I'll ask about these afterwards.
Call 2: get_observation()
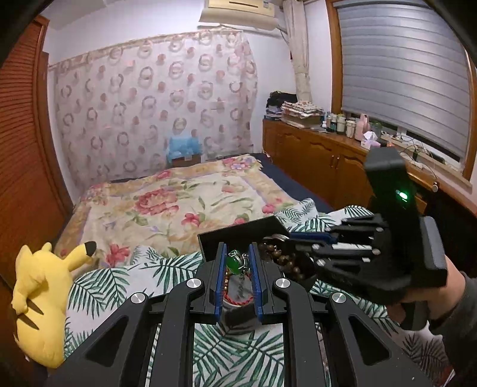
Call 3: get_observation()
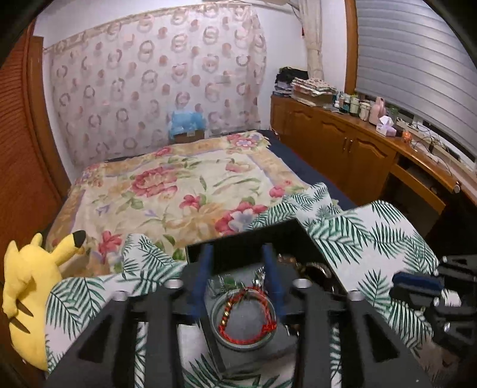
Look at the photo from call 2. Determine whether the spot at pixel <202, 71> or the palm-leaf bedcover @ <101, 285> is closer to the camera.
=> palm-leaf bedcover @ <101, 285>
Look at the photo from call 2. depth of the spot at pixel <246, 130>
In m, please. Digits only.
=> 2.03
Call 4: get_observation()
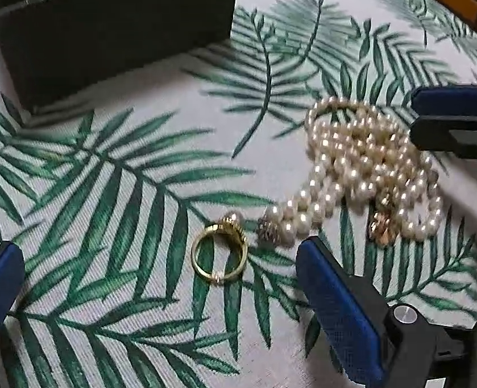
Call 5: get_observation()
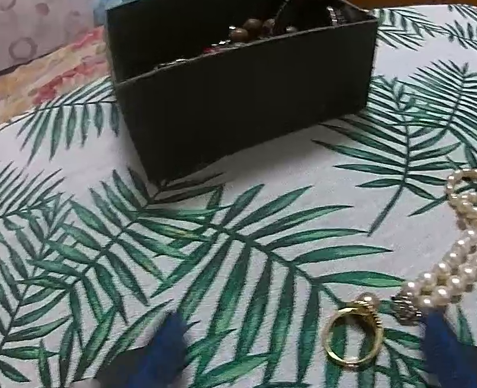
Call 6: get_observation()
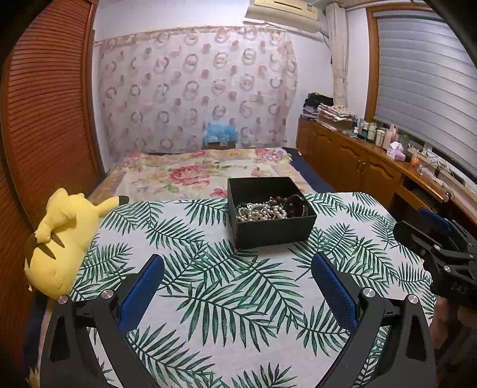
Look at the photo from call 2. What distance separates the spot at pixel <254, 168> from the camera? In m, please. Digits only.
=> 1.32
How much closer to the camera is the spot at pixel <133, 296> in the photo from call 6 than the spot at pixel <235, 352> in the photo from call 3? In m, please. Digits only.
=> 0.07
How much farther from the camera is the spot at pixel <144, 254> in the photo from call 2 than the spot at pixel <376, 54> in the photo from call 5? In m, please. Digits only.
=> 0.33
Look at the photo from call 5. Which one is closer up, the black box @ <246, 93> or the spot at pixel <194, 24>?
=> black box @ <246, 93>
